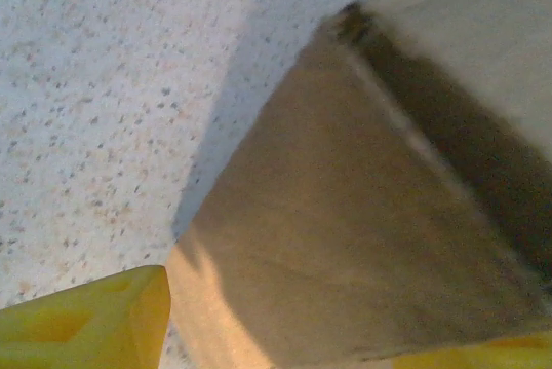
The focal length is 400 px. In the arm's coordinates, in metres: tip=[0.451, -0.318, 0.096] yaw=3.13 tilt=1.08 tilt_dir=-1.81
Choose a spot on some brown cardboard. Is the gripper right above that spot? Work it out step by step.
Brown cardboard: pixel (334, 246)
Going straight down, the gripper lands at: (195, 331)
Gap right in the image ≈ -0.007 m, ignoring height (the point only appears right of the landing spot because of the viewpoint)
Gap up in the image ≈ -0.001 m
Image right, in the arm's axes = (cos(yaw), sin(yaw)) = (cos(3.13), sin(3.13)) = (-1.000, 0.012)
Image up, in the arm's axes = (-sin(yaw), cos(yaw)) = (-0.012, -1.000)
Move = gap right × image right + gap up × image up = -0.007 × (-1.000, 0.012) + (-0.001) × (-0.012, -1.000) = (0.007, 0.001) m
Target = tip + move = (0.451, -0.318) + (0.007, 0.001) = (0.458, -0.317) m
Distance to move = √(0.007² + 0.001²) = 0.007 m
Lined up (within 0.02 m)? 0.007 < 0.02, so yes
